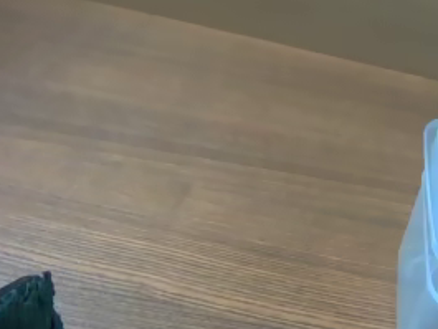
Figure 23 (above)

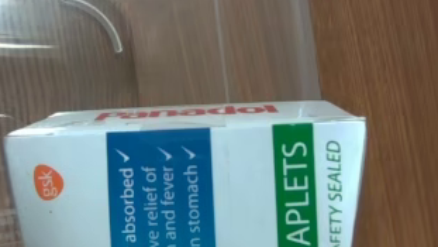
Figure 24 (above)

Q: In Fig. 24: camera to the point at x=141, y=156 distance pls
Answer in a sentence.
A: The range from the camera to the point at x=141, y=156 is 6.6 centimetres.
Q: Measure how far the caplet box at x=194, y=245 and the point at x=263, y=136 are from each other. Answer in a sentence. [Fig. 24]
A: The actual distance between the caplet box at x=194, y=245 and the point at x=263, y=136 is close to 1.9 centimetres.
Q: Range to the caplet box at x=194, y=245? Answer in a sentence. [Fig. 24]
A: The image puts the caplet box at x=194, y=245 at a depth of 6.7 centimetres.
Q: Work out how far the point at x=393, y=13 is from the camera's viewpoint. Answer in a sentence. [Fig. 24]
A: The point at x=393, y=13 has a depth from the camera of 29.1 centimetres.
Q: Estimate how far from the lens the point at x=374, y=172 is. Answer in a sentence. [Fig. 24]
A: Relative to the camera, the point at x=374, y=172 sits at a depth of 26.6 centimetres.
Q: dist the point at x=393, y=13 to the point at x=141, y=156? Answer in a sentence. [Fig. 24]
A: The Euclidean distance from the point at x=393, y=13 to the point at x=141, y=156 measures 26.5 centimetres.
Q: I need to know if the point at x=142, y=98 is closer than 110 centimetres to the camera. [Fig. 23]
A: Yep.
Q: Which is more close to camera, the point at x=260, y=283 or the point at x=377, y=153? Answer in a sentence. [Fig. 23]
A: Depth-wise, of the point at x=260, y=283 and the point at x=377, y=153, the nearer is the point at x=260, y=283.
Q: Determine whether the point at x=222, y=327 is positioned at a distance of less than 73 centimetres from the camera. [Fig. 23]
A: Yep.
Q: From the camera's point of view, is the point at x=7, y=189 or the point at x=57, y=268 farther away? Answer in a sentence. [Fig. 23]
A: Seen from the camera, of the point at x=57, y=268 and the point at x=7, y=189 the further one is the point at x=7, y=189.
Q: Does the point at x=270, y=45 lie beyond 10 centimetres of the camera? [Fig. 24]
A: Yep.
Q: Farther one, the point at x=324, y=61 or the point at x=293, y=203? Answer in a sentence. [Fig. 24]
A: Depth comparison of the point at x=324, y=61 and the point at x=293, y=203: the farther is the point at x=324, y=61.
